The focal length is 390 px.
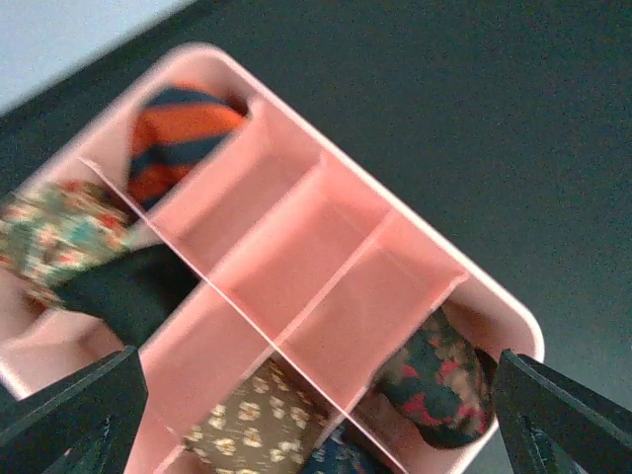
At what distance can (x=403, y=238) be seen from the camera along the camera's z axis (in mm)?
266

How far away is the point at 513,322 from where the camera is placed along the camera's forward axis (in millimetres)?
236

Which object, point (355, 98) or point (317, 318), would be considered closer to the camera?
point (317, 318)

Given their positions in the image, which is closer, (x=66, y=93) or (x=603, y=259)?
(x=603, y=259)

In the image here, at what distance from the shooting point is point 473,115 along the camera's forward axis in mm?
341

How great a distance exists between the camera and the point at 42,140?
34.2cm

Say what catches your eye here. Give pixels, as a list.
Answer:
- ties [182, 137]

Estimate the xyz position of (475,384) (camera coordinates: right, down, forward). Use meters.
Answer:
(0.090, 0.082, 0.218)

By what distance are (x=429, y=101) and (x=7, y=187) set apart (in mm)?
380

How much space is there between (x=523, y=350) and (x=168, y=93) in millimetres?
284

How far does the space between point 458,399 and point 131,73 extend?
0.374m

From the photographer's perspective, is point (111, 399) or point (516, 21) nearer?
point (111, 399)

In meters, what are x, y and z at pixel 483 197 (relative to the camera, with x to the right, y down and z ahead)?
(0.141, -0.036, 0.326)

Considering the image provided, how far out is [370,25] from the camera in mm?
363

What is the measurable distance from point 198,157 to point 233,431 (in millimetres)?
178

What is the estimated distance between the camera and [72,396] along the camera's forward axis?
0.068 meters

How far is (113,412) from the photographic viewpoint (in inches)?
3.21

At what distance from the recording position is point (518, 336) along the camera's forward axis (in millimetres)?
235
